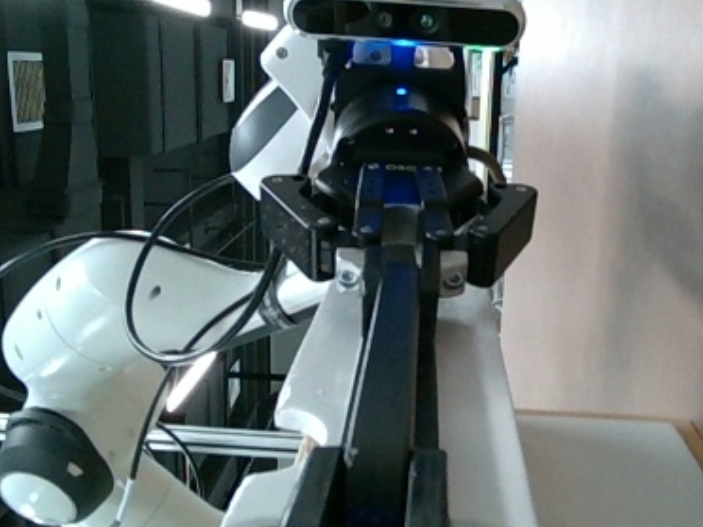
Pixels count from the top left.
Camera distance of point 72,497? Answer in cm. Looking through the camera, point 72,497 is about 63.1 cm away.
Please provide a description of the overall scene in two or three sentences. A white robotic arm with black joints and a loop of black cable occupies the left side and centre of the view, with a camera and a black gripper mounted at its end. A long black bar-like object extends from the gripper toward the bottom of the photo. Dark surfaces and bright lights are visible on the left, while a pale, plain panel fills much of the right side.
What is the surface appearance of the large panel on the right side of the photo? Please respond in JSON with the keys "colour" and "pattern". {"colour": "pale pinkish beige", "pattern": "mostly plain, with a soft shadow"}
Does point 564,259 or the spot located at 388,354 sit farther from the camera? For point 564,259 versus the spot located at 388,354, the deeper object is point 564,259.
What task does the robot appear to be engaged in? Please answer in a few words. Gripping a long black object.
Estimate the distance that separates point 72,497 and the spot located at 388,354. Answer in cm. The distance from point 72,497 to the spot located at 388,354 is 52.7 cm.
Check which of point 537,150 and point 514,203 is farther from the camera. Of point 537,150 and point 514,203, the more remote from the camera is point 537,150.
